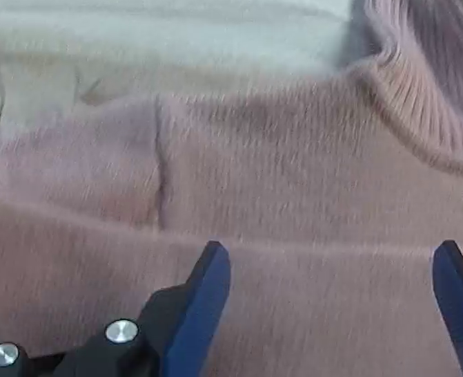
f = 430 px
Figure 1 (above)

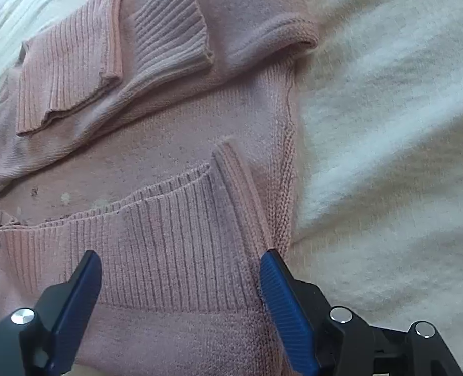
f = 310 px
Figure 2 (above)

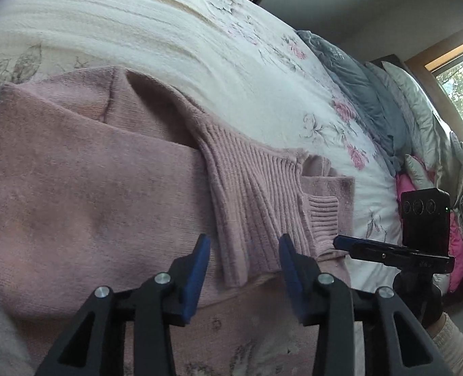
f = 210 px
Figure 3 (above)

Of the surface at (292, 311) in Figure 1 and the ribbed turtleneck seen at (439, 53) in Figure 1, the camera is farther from the ribbed turtleneck seen at (439, 53) in Figure 1.
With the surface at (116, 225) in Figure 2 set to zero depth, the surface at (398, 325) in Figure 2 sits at -10 centimetres.
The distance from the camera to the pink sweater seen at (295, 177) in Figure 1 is 18 centimetres.
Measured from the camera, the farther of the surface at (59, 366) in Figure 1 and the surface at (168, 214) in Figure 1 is the surface at (168, 214) in Figure 1.
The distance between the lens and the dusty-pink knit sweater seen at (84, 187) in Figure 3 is 11 centimetres.
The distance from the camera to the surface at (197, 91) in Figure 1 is 20 centimetres.
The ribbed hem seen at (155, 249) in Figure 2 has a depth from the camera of 19 centimetres.
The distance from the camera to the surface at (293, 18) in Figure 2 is 14 centimetres.
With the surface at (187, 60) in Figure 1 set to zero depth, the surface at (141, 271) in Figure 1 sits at -5 centimetres.
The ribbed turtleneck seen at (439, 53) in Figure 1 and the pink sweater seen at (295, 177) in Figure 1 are 14 centimetres apart.
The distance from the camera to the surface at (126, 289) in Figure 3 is 10 centimetres.
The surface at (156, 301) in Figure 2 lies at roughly 19 centimetres from the camera.
